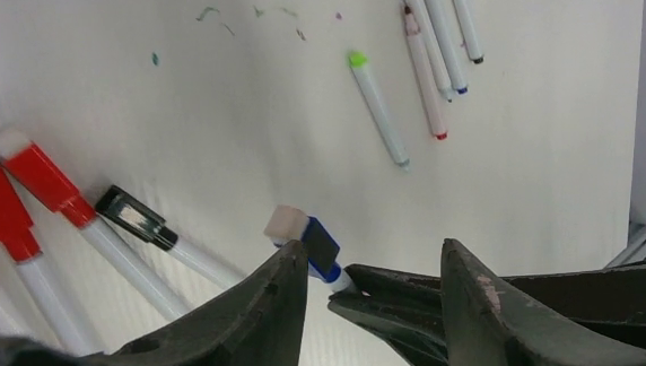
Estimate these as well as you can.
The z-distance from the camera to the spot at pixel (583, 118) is 17.7 inches.
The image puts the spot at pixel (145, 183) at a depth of 8.5 inches.
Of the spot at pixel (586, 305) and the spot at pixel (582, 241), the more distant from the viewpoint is the spot at pixel (582, 241).
